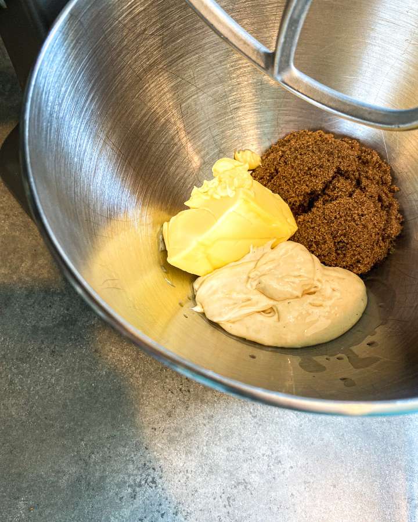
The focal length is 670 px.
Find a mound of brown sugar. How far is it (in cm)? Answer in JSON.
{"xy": [335, 196], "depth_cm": 37.1}
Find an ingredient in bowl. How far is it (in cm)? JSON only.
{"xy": [282, 297], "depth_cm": 34.4}
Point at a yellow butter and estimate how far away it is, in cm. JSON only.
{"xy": [225, 220], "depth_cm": 35.0}
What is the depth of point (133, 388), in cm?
38.8
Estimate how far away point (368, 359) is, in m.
0.325
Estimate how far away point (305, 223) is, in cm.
37.3
